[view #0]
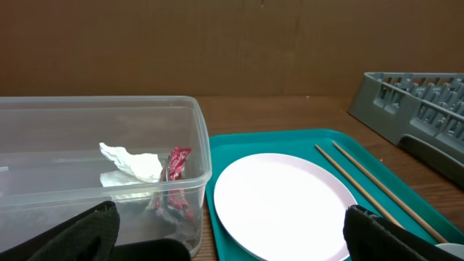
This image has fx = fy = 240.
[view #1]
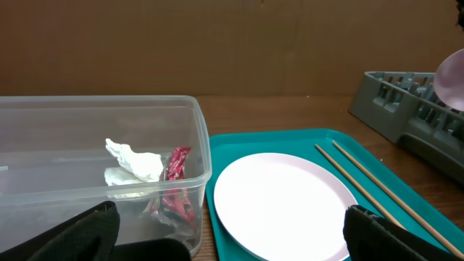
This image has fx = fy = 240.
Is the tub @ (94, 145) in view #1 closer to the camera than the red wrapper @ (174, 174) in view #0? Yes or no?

no

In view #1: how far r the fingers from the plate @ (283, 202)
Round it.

about 9 inches

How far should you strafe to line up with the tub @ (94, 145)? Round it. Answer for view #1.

left 8 inches

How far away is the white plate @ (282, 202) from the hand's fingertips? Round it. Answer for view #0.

about 9 inches

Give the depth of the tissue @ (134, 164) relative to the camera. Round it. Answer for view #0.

about 12 inches

